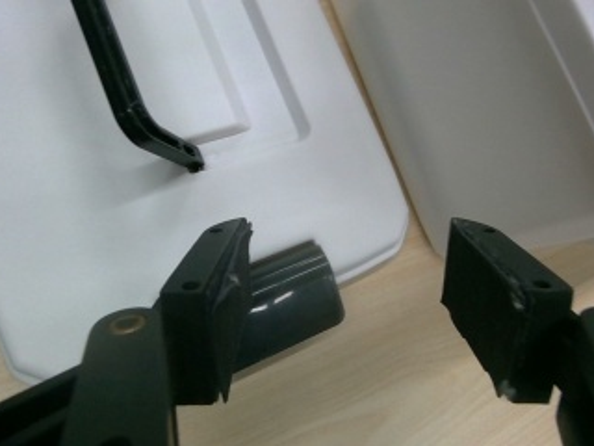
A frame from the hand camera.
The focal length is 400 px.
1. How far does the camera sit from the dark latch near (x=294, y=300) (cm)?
Its depth is about 16 cm.
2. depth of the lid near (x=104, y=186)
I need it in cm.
Estimated at 16 cm.
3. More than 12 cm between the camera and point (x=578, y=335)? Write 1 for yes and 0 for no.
0
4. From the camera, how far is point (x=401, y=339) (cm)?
20 cm from the camera.
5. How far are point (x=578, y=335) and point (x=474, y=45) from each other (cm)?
12 cm
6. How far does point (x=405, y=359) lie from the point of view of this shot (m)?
Somewhere near 0.20 m.
